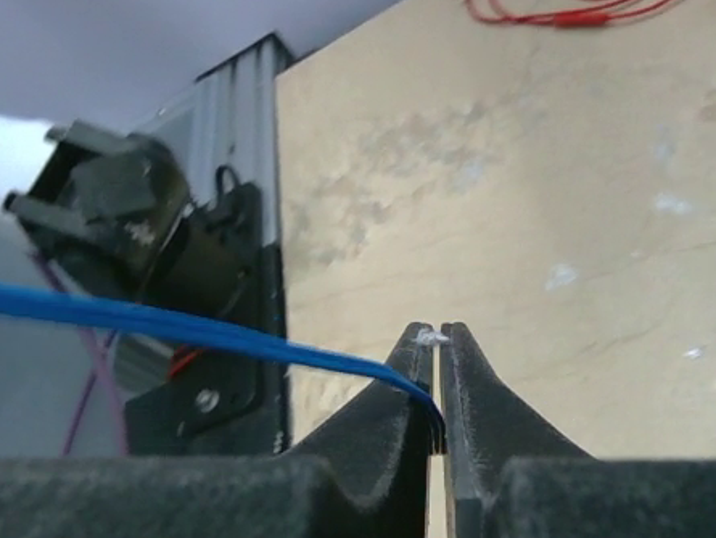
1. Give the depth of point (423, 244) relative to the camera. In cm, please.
44.1
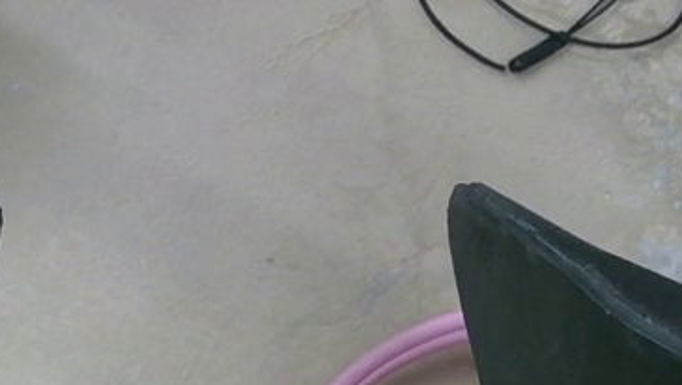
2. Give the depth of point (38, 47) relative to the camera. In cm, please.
29.4
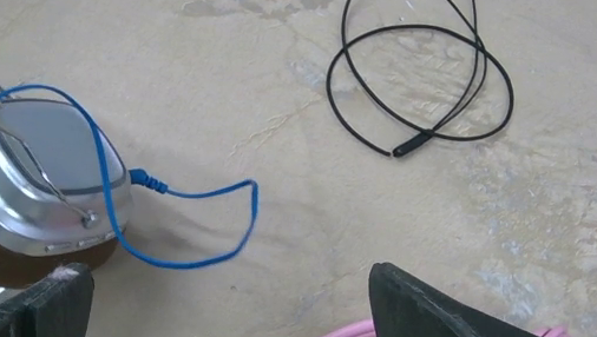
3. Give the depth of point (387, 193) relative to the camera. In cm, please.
27.5
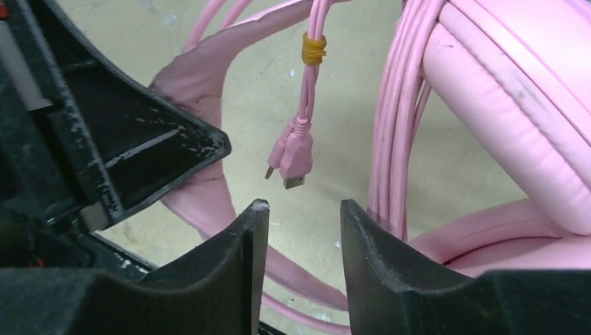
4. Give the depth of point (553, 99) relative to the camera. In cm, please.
10.1
